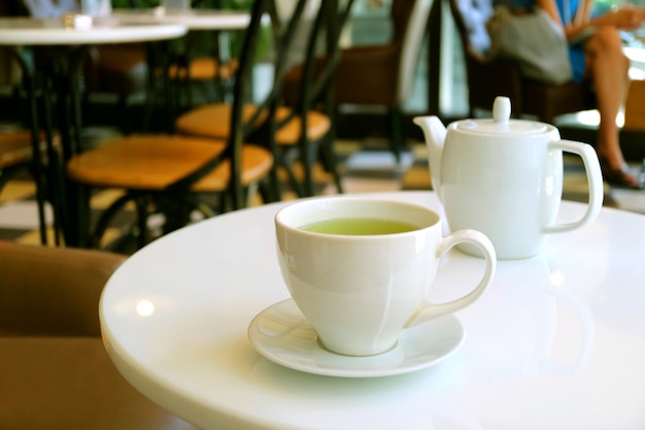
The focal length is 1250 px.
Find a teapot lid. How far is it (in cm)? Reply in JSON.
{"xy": [502, 122], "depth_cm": 105.7}
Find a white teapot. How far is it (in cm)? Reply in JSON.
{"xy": [506, 177], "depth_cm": 102.2}
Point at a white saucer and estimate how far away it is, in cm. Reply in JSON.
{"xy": [314, 359], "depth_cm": 84.6}
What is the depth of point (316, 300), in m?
0.848
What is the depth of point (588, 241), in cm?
110.5
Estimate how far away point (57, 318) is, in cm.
133.3
